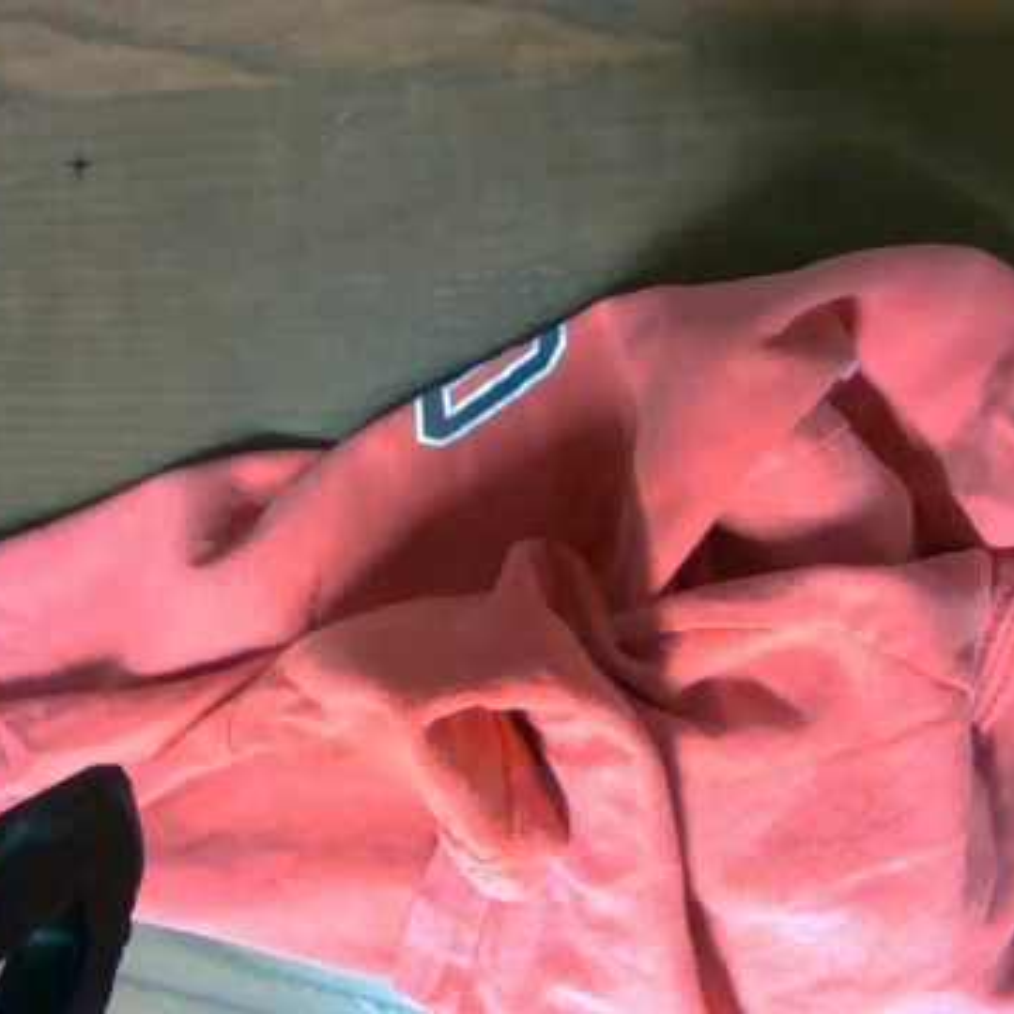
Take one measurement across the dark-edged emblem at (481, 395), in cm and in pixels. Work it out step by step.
True size ≈ 4.1 cm
Opposite edges: (418, 429), (565, 351)
Size in pixels = √((565 − 418)² + (429 − 351)²) = 166 px
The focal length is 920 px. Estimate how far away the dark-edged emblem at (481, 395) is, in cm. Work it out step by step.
Depth = focal length × true size / size in pixels = 920 × 4.1 / 166 = 22.7 cm
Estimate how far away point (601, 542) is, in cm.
22.3
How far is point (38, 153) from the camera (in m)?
0.244
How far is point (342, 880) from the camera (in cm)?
23.5
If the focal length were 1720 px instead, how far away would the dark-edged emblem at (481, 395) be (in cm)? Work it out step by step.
Depth = focal length × true size / size in pixels = 1720 × 4.1 / 166 = 42.5 cm
